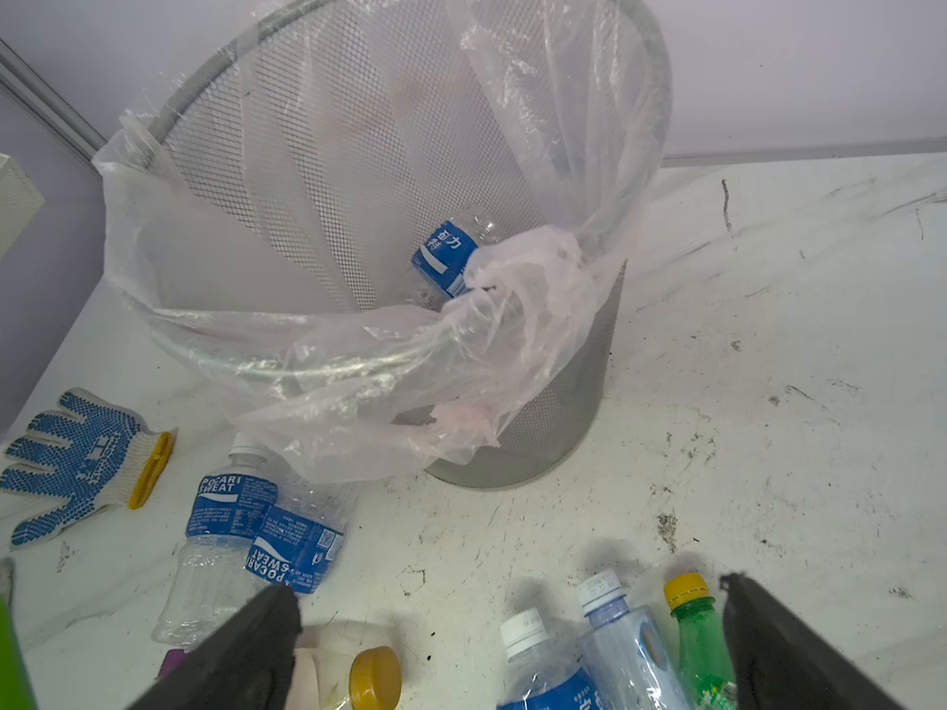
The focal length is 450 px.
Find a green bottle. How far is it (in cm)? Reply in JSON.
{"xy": [707, 673], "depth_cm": 26.8}
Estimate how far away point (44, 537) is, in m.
0.459
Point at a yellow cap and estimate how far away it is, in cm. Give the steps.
Position in the image: (376, 665)
Endpoints: (349, 687), (401, 681)
Span in the image = sqrt((401 - 349)^2 + (687 - 681)^2) = 52 px
Actual span: about 3.8 cm
Distance from the camera = focal length * actual span / span in the image = 450 * 3.8 / 52 = 32.9 cm
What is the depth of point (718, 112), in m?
0.503
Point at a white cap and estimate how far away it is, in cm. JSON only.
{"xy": [522, 630], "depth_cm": 31.1}
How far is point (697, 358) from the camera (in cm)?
41.8
